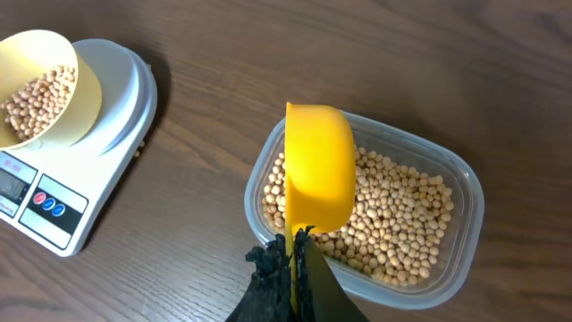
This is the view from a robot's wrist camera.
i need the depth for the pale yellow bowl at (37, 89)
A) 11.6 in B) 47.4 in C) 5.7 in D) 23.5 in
A)
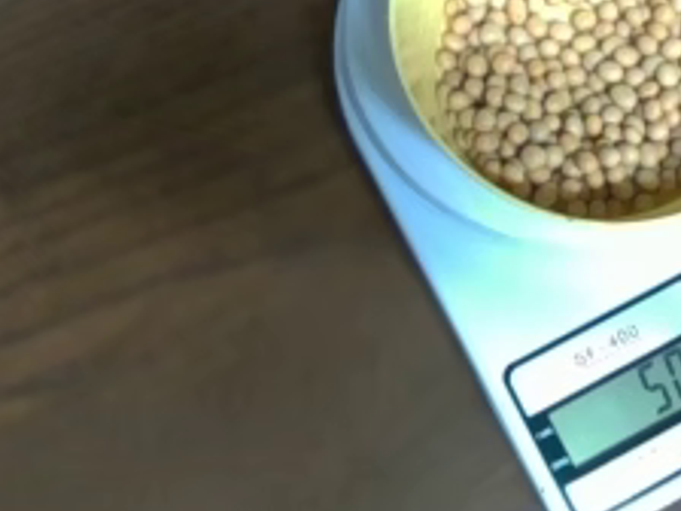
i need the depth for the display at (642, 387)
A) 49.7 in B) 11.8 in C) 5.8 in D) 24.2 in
B)
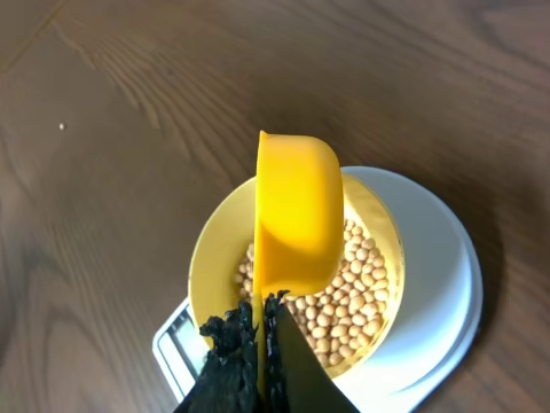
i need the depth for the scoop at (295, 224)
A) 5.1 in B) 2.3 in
A)
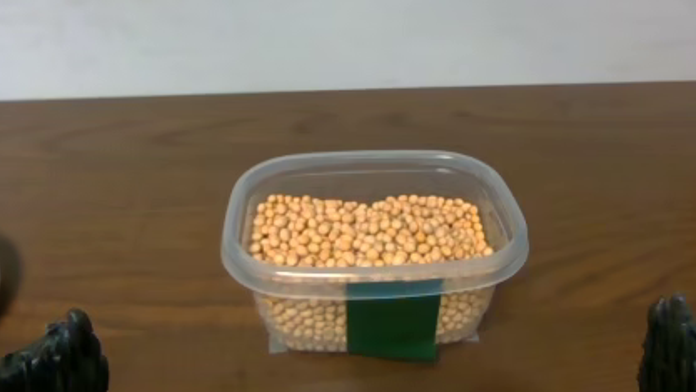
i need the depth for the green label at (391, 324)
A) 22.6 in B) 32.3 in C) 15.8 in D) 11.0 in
D)
